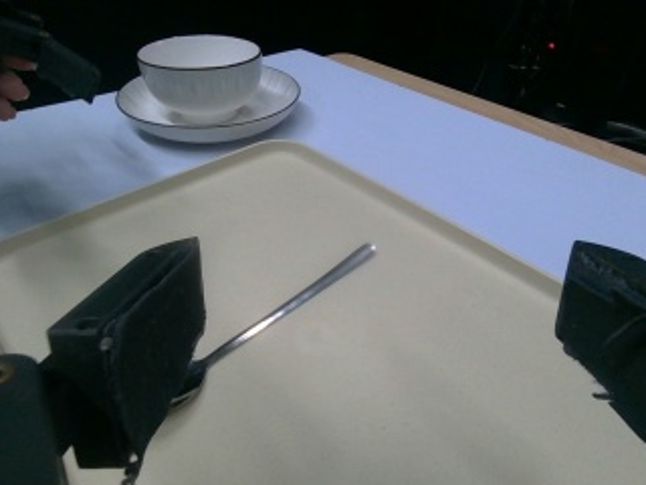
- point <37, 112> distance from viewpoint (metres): 0.47
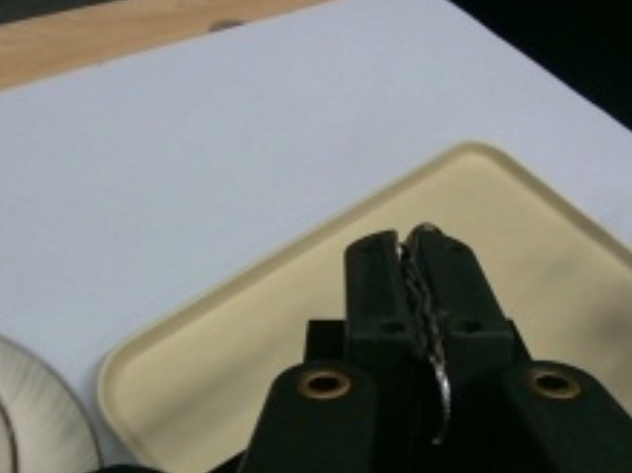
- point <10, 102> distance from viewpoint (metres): 0.44
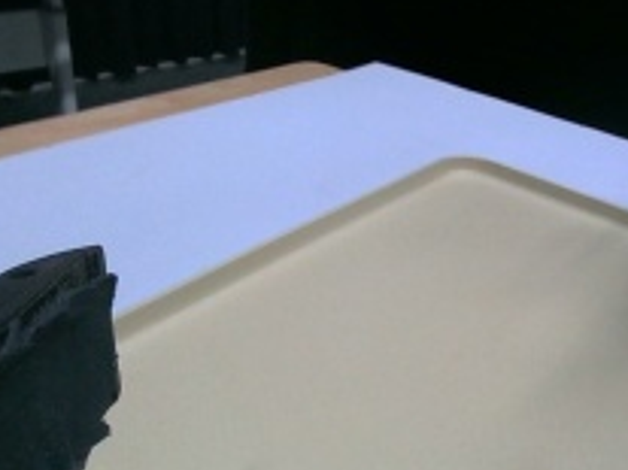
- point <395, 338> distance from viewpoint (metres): 0.32
